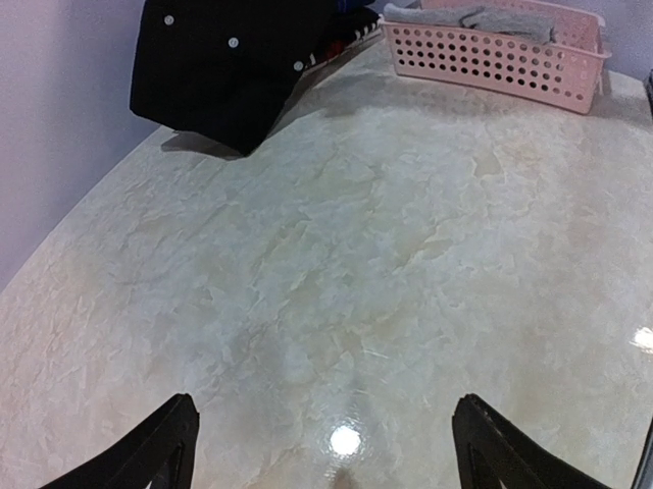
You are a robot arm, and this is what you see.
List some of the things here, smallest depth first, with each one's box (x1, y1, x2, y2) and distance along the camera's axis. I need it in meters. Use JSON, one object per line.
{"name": "gray cloth", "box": [384, 4, 555, 44], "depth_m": 0.266}
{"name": "pink plastic basket", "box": [383, 0, 610, 114], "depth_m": 0.292}
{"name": "black fabric bag", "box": [131, 0, 336, 155], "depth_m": 0.364}

